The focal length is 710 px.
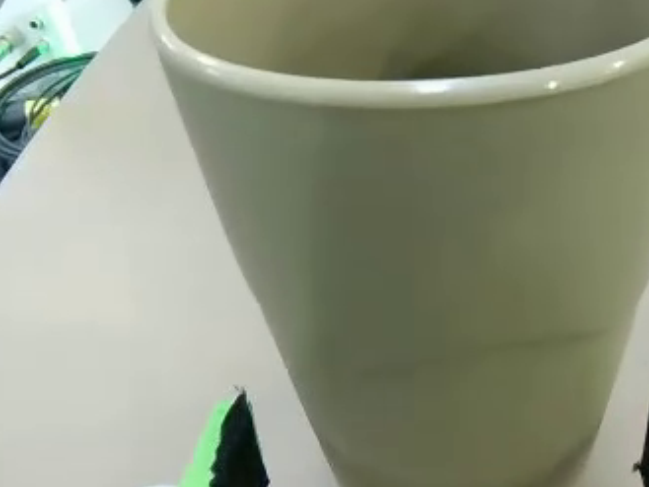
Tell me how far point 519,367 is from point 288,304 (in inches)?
1.34

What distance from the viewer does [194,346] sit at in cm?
26.6

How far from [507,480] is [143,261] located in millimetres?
216

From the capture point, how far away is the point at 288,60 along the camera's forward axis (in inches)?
5.37

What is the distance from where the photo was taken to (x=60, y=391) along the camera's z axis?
0.845 ft

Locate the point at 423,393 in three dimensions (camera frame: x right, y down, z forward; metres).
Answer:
(0.014, 0.022, 0.103)

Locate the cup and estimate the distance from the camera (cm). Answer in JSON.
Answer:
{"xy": [436, 202], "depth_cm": 7.6}

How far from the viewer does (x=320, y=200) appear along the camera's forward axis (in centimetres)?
8.2

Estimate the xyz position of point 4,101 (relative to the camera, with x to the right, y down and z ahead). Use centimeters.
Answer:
(-34.4, -14.3, 70.3)

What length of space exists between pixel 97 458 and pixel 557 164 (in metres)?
0.206

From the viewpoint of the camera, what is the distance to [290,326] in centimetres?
10.7

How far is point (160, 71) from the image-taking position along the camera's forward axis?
0.450 meters

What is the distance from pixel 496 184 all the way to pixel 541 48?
0.077 m

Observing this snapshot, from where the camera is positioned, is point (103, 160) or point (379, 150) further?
point (103, 160)

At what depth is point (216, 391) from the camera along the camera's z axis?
24.8 centimetres

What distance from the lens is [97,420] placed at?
0.245m

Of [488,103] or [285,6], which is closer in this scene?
[488,103]

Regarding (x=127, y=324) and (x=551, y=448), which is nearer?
(x=551, y=448)
